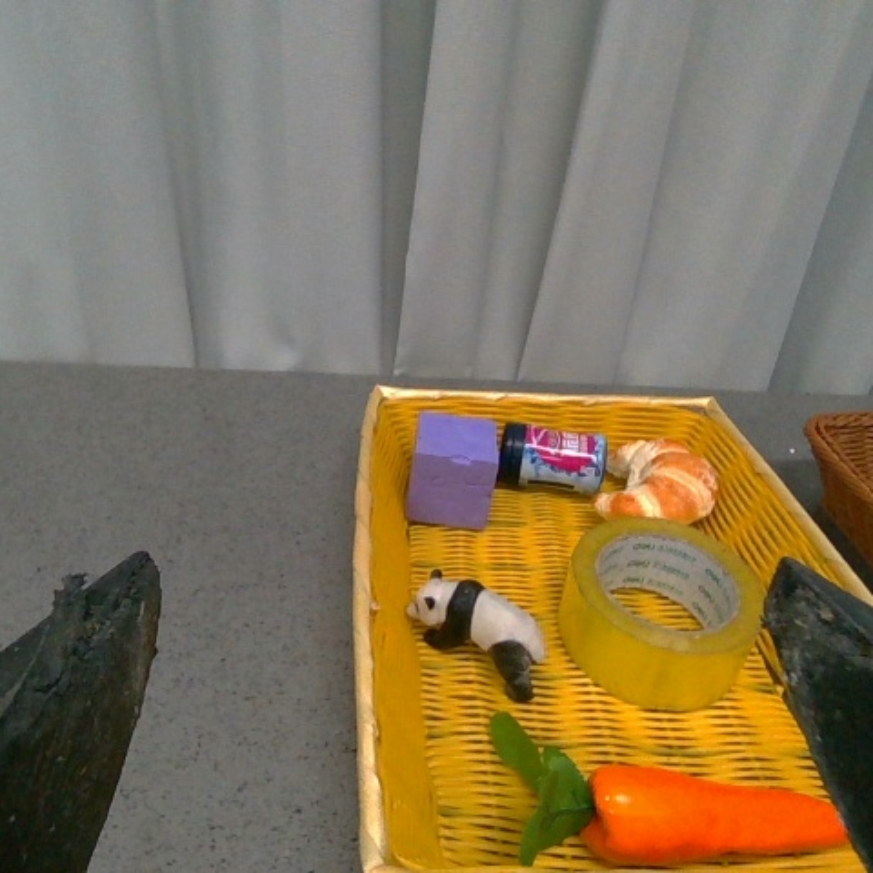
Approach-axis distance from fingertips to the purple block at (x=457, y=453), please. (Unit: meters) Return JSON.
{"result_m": 0.351}
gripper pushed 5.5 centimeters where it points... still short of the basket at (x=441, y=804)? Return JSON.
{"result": true}
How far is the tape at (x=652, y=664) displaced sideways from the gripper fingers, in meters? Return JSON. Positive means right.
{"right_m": 0.132}
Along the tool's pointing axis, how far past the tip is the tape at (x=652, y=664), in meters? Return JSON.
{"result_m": 0.202}
